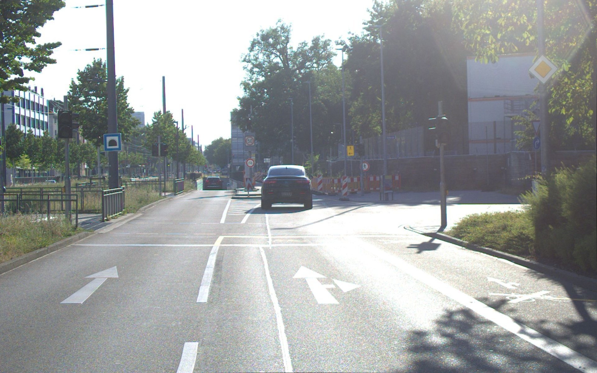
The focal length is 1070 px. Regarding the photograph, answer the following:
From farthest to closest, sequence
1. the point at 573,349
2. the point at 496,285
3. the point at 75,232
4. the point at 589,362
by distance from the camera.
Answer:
the point at 75,232
the point at 496,285
the point at 573,349
the point at 589,362

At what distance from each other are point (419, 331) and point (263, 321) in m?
1.65

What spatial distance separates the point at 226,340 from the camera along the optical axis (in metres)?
9.62

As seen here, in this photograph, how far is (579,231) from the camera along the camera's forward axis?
650 inches

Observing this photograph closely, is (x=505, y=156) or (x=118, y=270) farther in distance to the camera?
(x=505, y=156)

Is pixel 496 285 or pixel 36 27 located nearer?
pixel 496 285

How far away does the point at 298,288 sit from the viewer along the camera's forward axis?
14.2m

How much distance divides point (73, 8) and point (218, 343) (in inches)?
455

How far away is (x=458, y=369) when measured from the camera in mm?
8228

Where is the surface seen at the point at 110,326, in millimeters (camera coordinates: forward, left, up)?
(10517, 1838, -1409)

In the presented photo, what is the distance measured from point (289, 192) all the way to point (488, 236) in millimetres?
19926

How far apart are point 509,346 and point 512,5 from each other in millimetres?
14258

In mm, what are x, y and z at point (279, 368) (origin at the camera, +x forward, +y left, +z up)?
(8523, 136, -1476)

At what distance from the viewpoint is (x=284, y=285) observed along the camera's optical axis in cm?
1456

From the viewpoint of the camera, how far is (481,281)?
49.3ft

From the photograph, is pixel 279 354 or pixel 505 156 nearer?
pixel 279 354

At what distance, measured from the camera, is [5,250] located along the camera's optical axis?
16769mm

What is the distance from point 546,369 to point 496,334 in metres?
1.85

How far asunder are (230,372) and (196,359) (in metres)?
0.57

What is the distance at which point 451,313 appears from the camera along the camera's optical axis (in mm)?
11792

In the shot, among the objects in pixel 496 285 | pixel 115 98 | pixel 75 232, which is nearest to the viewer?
pixel 496 285

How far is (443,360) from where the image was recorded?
8.81m

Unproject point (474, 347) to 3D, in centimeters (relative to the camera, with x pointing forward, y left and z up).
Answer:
(958, -160, -147)
